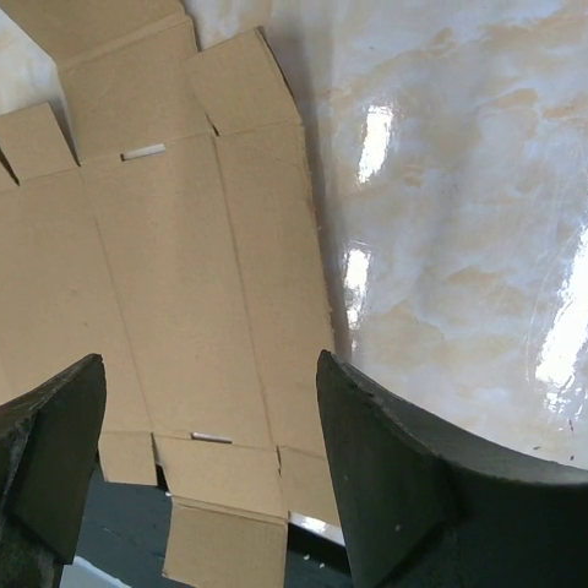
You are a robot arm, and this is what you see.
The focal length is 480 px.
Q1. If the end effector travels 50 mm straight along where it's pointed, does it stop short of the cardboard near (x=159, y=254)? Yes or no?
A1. Yes

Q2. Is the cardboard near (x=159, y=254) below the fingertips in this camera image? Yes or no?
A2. No

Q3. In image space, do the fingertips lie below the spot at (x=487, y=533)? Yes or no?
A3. No

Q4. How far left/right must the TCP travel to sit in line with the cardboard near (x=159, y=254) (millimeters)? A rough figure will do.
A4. Left by 33 mm

